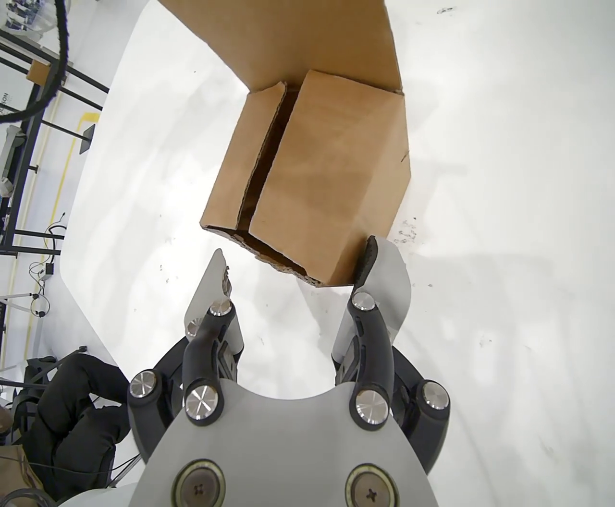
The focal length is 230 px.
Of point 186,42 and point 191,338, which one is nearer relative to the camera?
point 191,338

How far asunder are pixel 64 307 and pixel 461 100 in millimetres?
2814

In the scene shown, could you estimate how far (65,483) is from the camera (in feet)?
2.513

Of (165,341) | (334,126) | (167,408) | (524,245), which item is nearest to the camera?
(167,408)

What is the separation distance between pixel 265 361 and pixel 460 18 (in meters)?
0.307

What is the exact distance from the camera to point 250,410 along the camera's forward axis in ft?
0.193

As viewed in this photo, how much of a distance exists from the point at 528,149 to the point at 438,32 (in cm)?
10.9

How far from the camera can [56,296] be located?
6.811 feet

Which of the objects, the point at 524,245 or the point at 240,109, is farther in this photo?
the point at 240,109

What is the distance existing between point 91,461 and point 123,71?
4.217ft

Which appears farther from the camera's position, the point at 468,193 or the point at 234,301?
the point at 234,301

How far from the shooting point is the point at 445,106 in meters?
0.146

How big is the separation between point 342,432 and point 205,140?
299mm

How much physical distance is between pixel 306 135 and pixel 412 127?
104mm

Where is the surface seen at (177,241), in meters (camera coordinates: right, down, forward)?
(-0.135, -0.007, 0.280)

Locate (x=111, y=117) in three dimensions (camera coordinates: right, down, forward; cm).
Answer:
(-33.4, -24.7, 42.2)

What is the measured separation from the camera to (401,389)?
0.070m

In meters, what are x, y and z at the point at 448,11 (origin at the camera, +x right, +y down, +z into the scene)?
(0.119, -0.175, 0.147)

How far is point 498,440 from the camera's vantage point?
0.114m

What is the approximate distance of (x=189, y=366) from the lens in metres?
0.068

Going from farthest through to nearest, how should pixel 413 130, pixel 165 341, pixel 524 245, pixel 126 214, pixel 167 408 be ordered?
pixel 126 214 > pixel 165 341 > pixel 413 130 > pixel 524 245 > pixel 167 408

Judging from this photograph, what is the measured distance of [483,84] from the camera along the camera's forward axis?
0.441 ft

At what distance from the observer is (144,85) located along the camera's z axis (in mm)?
368
